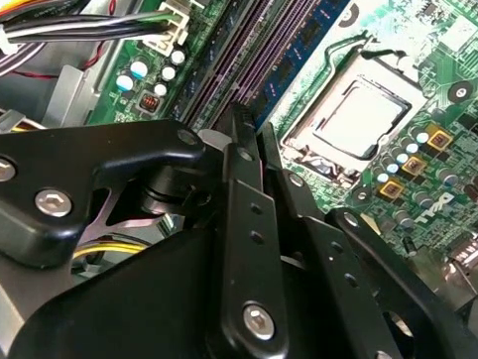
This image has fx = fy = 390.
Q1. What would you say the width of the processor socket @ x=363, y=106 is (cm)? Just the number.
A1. 6.4

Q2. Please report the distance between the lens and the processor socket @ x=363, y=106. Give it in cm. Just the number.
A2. 19.2

